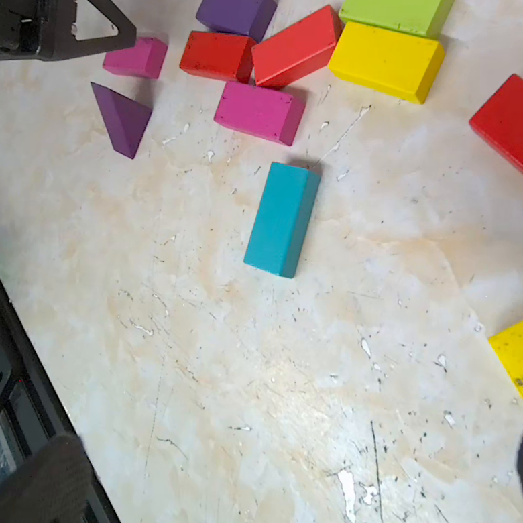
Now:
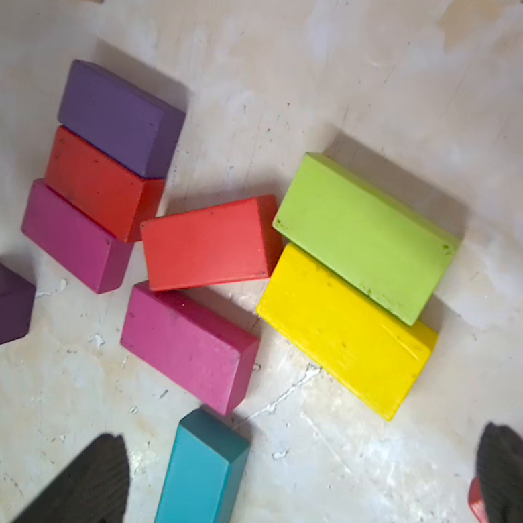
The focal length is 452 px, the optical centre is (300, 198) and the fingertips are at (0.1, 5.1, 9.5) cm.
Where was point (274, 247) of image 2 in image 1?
[339, 27]
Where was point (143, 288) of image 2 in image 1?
[249, 89]
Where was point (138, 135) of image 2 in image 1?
[246, 11]
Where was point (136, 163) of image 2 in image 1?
[243, 28]
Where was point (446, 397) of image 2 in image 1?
[453, 89]
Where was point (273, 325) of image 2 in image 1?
[339, 75]
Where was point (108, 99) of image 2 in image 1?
out of view
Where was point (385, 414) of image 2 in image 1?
[413, 90]
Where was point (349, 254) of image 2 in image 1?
[386, 10]
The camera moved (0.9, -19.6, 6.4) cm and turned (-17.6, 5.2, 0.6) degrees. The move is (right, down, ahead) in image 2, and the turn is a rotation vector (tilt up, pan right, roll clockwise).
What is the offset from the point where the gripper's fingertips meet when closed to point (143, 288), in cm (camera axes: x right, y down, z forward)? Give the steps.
In image 1: (249, 89)
Lens distortion: small
Without the rotation = (249, 89) rotated by (17.6, -5.2, -0.6) degrees = (194, -78)
Shift in y = -78 − 288 = -366 px
Pixels from centre = -78 − 198 = -276 px
Depth = (focal length × move down − pixels from centre × move ahead) / shift = (452 × (-19.6) − (-276) × 6.4) / (-366) = (-8859.2 − (-1766.4)) / (-366) = -7092.8 / (-366) = 19.4 cm
Right of the camera ≈ -6.7 cm
Down from the camera ≈ 3.6 cm
Offset = (right, down, depth) − fingertips = (-6.7, 3.6, 19.4) − (0.1, 5.1, 9.5) = (-6.8, -1.5, 9.9) cm
Between the fingers? no
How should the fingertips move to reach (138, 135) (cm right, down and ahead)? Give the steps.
In image 1: (246, 11)
Lens distortion: small
Without the rotation = (246, 11) rotated by (17.6, -5.2, -0.6) degrees = (184, -187)
Shift in y = -187 − 135 = -322 px
Pixels from centre = -187 − 198 = -385 px
Depth = (focal length × move down − pixels from centre × move ahead) / shift = (452 × (-19.6) − (-385) × 6.4) / (-322) = (-8859.2 − (-2464)) / (-322) = -6395.2 / (-322) = 19.9 cm
Right of the camera ≈ -7.1 cm
Down from the camera ≈ -2.6 cm
Offset = (right, down, depth) − fingertips = (-7.1, -2.6, 19.9) − (0.1, 5.1, 9.5) = (-7.2, -7.7, 10.4) cm
Between the fingers? no
